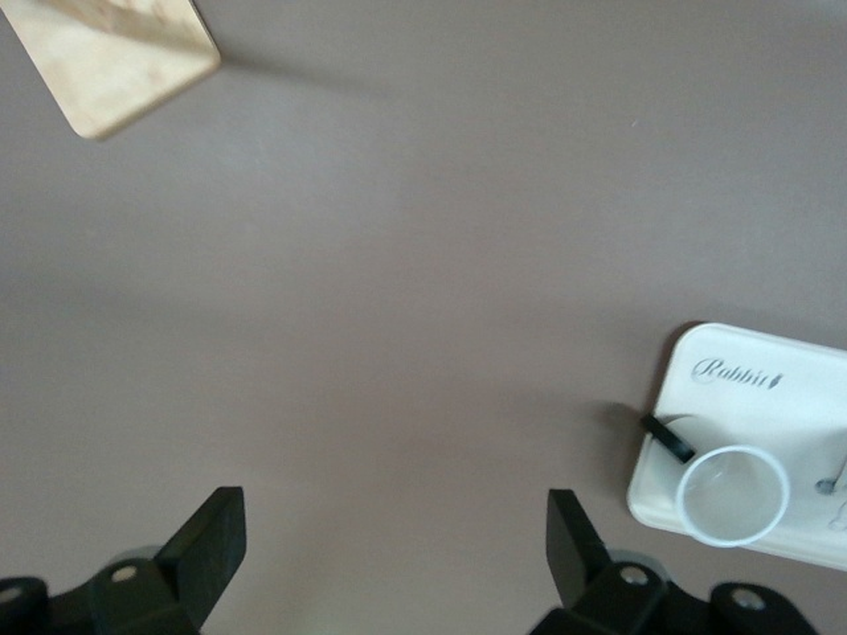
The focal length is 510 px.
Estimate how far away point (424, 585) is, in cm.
56.8
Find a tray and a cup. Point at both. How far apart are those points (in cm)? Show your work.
Tray: at (772, 389), depth ≈ 51.2 cm
Cup: at (731, 490), depth ≈ 50.9 cm
Offset across the image ≈ 10.9 cm
Depth offset = 51.2 − 50.9 = 0.3 cm
Distance = √(offset across the image² + depth offset²) = √(10.9² + 0.3²) = 10.9 cm
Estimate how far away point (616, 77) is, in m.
0.470
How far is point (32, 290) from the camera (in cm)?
52.9
